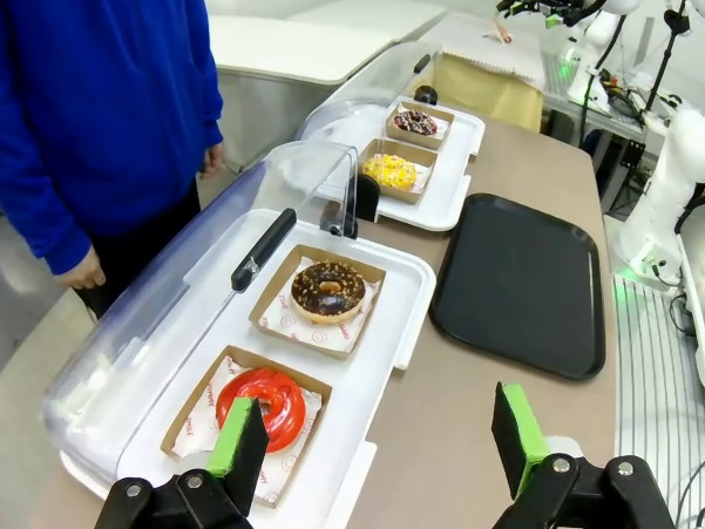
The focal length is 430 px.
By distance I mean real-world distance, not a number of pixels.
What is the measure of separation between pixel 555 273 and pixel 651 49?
7.815ft

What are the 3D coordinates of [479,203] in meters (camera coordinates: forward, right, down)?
(0.746, 0.230, -0.111)

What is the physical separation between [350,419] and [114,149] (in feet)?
1.66

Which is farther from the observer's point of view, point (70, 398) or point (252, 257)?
point (70, 398)

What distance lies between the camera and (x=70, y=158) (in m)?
0.52

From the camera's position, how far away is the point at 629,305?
2.579ft

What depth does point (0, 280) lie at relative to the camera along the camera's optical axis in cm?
156.1

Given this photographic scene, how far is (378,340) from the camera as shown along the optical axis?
0.52 m

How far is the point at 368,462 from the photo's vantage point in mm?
386

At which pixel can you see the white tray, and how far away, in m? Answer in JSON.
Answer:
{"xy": [399, 296], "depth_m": 0.566}

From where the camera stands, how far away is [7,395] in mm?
1195

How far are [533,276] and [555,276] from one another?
0.04 m

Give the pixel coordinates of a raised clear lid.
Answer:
(204,255)

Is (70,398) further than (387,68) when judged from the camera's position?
No

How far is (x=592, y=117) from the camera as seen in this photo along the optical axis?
1636mm

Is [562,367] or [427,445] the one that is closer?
[427,445]

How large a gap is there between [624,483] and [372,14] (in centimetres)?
217.5

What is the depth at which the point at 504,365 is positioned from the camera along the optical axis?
0.51 m

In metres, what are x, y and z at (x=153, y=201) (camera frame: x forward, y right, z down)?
(0.680, -0.346, -0.111)
